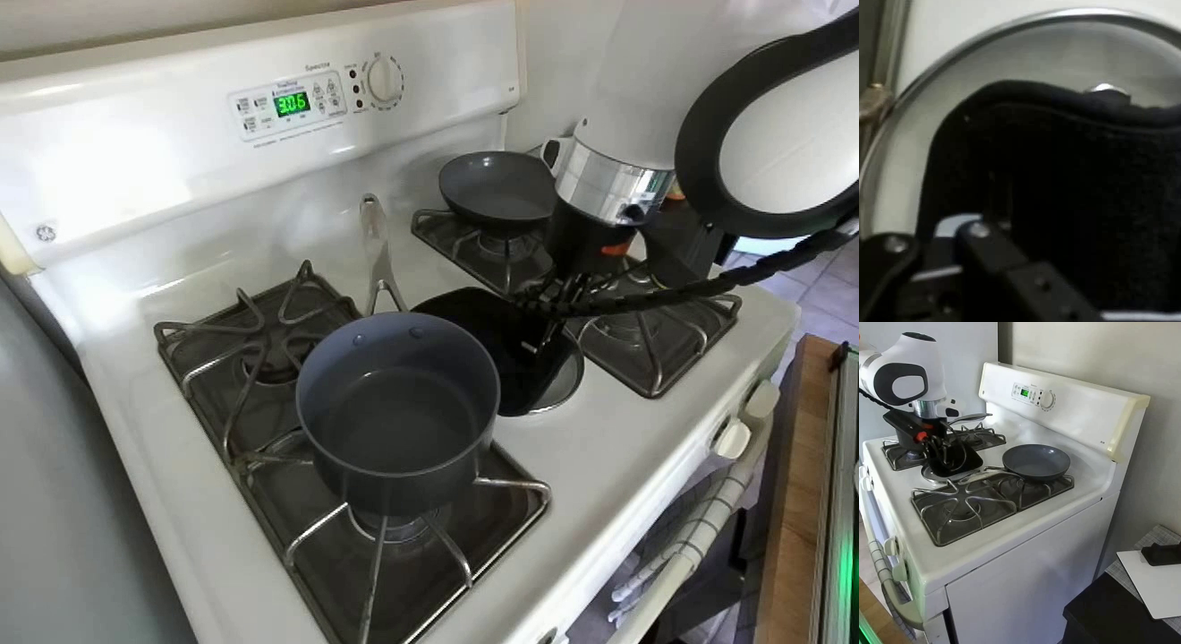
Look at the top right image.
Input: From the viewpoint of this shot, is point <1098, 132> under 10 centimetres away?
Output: Nope
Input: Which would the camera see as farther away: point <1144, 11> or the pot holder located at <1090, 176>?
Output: Point <1144, 11>
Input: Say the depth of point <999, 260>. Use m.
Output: ~0.110 metres
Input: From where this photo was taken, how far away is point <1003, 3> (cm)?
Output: ~17.6 centimetres
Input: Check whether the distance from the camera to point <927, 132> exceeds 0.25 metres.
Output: Nope
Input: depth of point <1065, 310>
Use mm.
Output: ~90 millimetres
